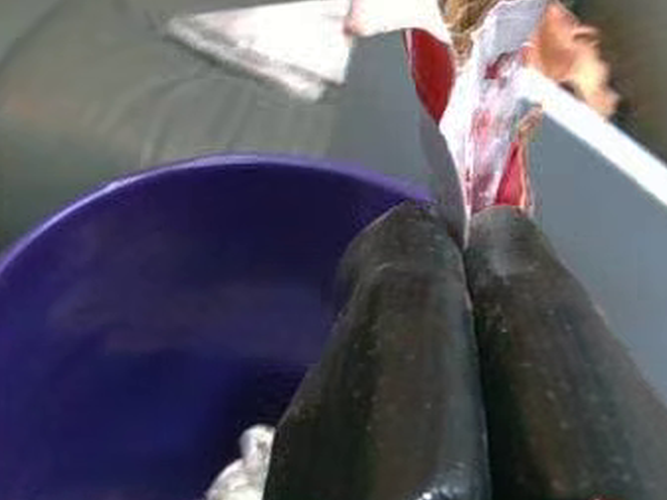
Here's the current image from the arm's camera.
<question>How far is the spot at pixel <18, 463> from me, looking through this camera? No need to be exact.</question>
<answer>I'd estimate 15 inches.</answer>
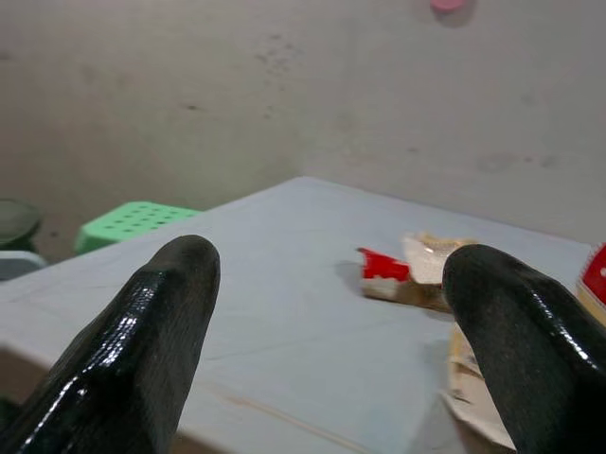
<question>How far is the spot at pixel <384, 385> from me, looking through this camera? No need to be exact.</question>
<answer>I'd estimate 10 inches.</answer>
